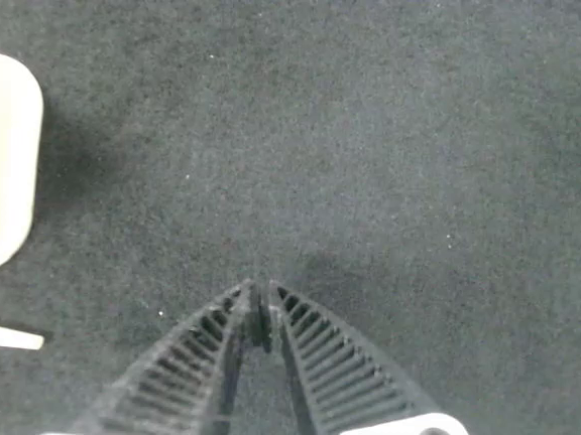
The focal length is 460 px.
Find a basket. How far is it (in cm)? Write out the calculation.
Pixel: (1, 160)
Opposite edges: (11, 57), (11, 257)
Size in pixels = 257 - 57 = 200 px
Actual size: about 6.5 cm
Distance = focal length * actual size / size in pixels = 460 * 6.5 / 200 = 14.9 cm
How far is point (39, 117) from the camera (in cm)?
14.7
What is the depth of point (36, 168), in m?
0.14
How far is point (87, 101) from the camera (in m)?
0.15
